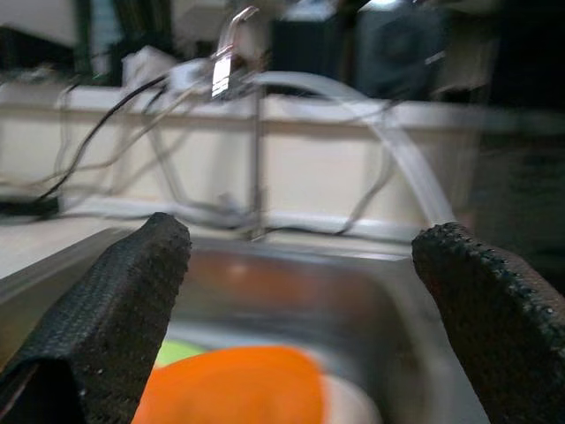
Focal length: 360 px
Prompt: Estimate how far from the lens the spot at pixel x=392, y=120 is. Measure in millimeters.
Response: 520

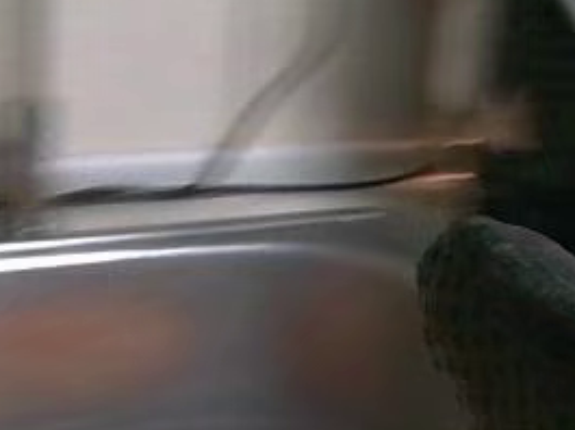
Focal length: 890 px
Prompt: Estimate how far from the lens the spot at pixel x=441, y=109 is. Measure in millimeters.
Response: 742

